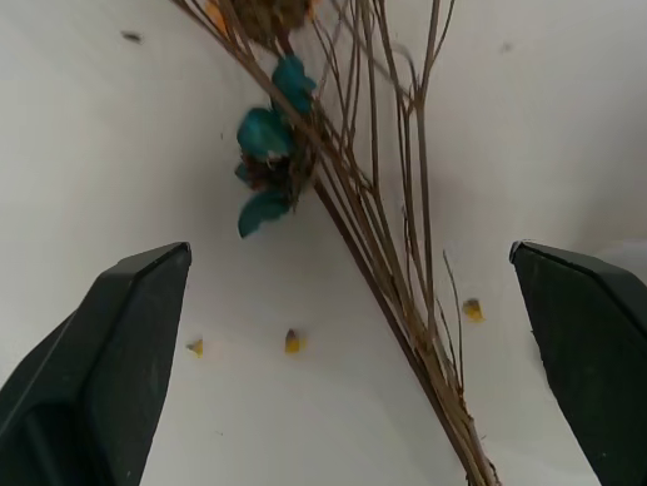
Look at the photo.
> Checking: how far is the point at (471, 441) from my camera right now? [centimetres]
The point at (471, 441) sits 16 centimetres from the camera.
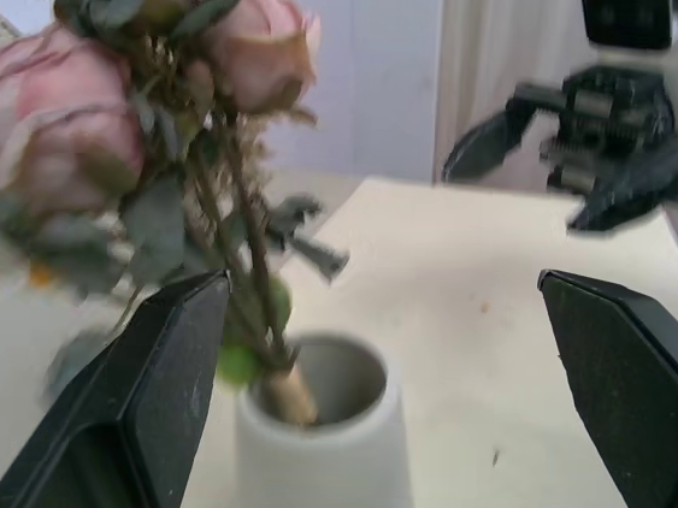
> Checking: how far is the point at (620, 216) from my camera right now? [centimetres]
The point at (620, 216) sits 21 centimetres from the camera.
